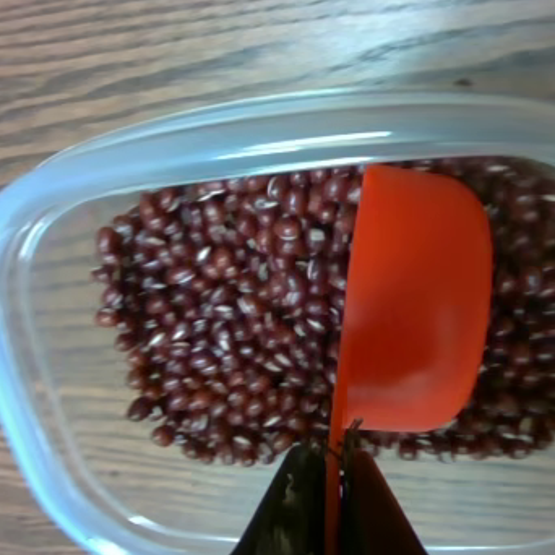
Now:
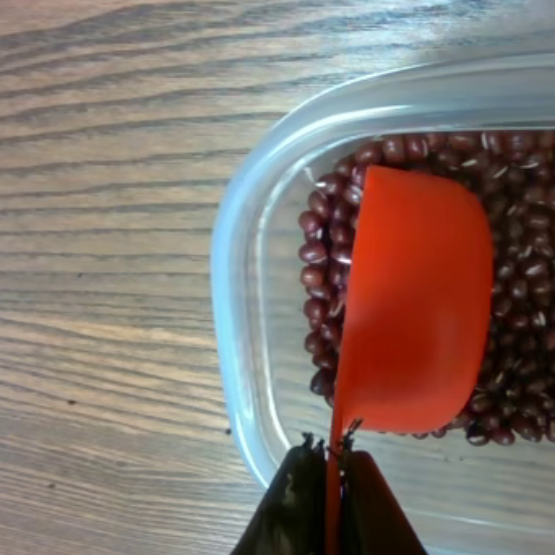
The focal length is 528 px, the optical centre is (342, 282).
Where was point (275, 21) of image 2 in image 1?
[75, 88]
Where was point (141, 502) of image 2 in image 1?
[48, 553]
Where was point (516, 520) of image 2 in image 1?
hidden
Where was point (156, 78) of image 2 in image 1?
out of view
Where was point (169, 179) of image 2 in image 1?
hidden
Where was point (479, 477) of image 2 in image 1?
hidden
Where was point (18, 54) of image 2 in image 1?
out of view
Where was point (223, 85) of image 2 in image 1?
[41, 150]
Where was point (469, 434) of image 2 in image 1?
hidden
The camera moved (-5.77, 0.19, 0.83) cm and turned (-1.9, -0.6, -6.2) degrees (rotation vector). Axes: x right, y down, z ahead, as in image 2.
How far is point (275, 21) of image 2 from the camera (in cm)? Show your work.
Same point in image 1: (75, 88)
Lens distortion: small
Without the rotation = (75, 88) rotated by (1.9, 0.6, 6.2) degrees = (102, 41)
Parallax in x = 102 − 275 = -173 px
Pixels from centre = 102 − 342 = -240 px
Depth = (focal length × move right − pixels from centre × move ahead) ÷ parallax = (528 × (-5.77) − (-240) × 0.83) ÷ (-173) = (-3046.56 − (-199.2)) ÷ (-173) = -2847.36 ÷ (-173) = 16.5 cm
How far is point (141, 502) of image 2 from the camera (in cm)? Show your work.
Same point in image 1: (48, 553)
Lens distortion: small
Without the rotation = (48, 553) rotated by (1.9, 0.6, 6.2) degrees = (34, 498)
Parallax in x = 34 − 141 = -107 px
Pixels from centre = 34 − 342 = -308 px
Depth = (focal length × move right − pixels from centre × move ahead) ÷ parallax = (528 × (-5.77) − (-308) × 0.83) ÷ (-107) = (-3046.56 − (-255.64)) ÷ (-107) = -2790.92 ÷ (-107) = 26.1 cm
